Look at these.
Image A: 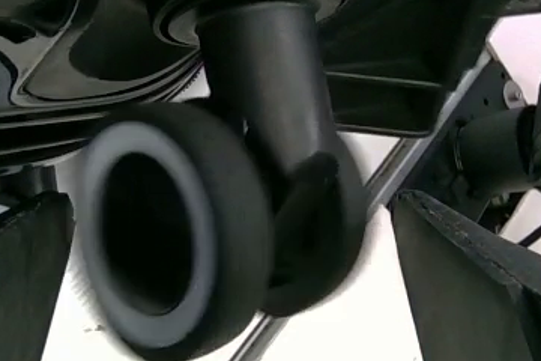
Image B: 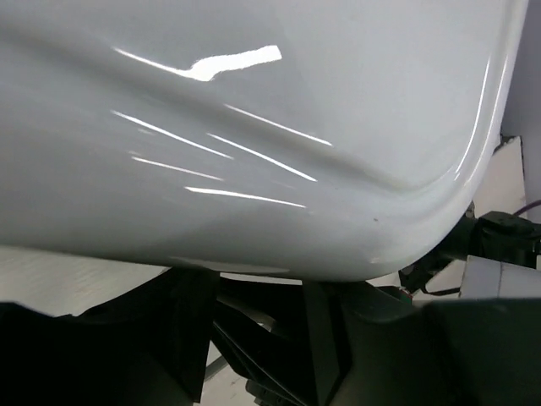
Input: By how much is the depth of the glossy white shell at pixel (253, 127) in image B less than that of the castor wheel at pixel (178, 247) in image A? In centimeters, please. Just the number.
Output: 4.4
